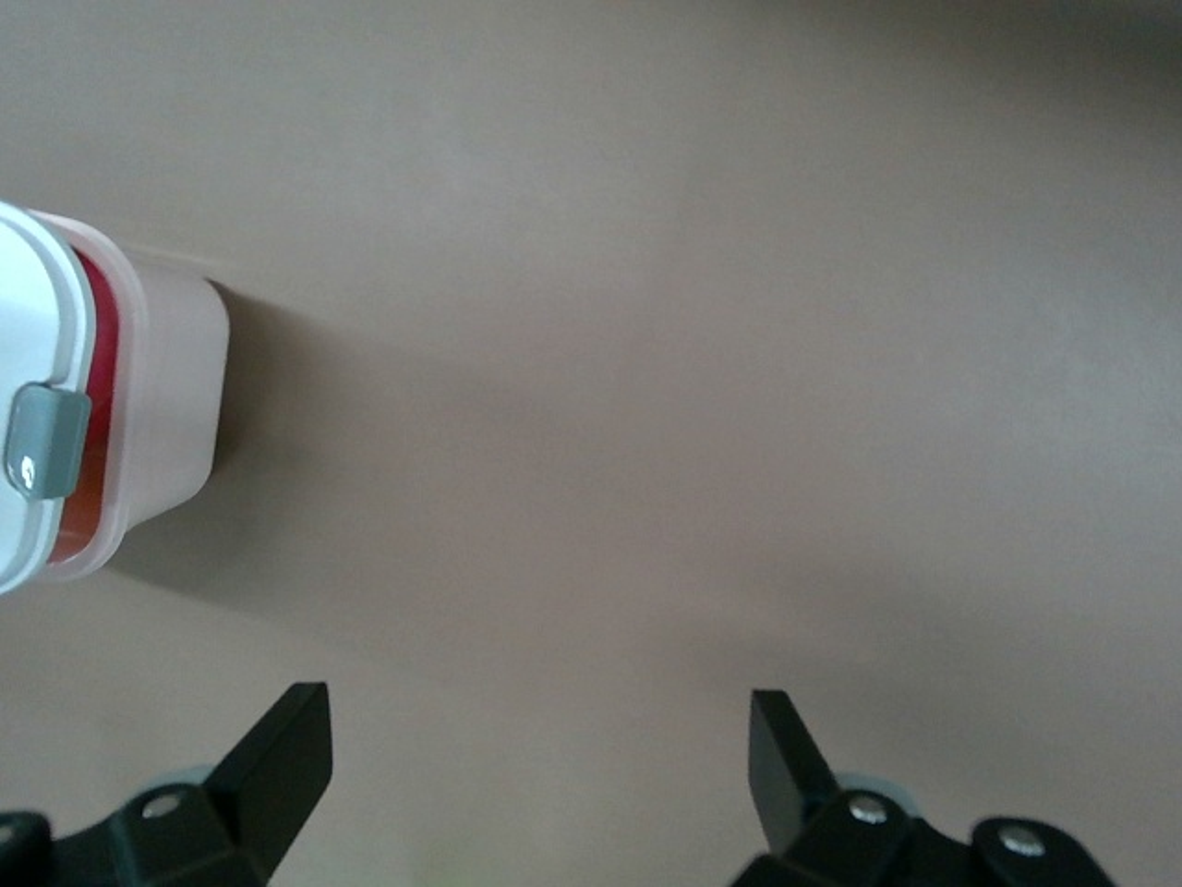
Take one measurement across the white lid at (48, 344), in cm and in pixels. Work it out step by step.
Actual size ~ 17.1 cm
Endpoints: (48, 228), (48, 558)
Size in pixels = 558 - 228 = 330 px
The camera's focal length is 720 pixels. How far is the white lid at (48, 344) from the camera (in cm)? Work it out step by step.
Distance = focal length * actual size / size in pixels = 720 * 17.1 / 330 = 37.3 cm
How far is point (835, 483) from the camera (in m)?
0.519
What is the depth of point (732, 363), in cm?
51.3
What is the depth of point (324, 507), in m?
0.560
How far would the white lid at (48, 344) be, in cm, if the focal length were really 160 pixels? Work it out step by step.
Distance = focal length * actual size / size in pixels = 160 * 17.1 / 330 = 8.3 cm
